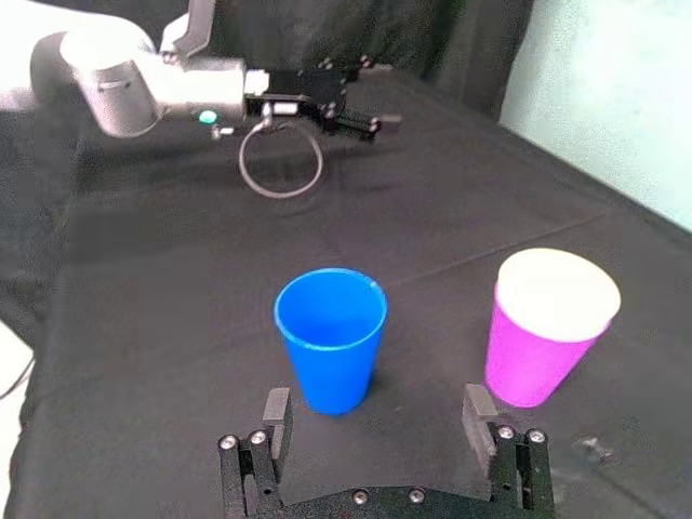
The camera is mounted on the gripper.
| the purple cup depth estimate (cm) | 24 |
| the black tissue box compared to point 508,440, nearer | Not in the image |
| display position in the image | Not in view |
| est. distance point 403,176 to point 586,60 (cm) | 52 |
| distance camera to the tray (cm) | No tray in view |
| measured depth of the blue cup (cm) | 30 |
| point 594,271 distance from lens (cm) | 25 |
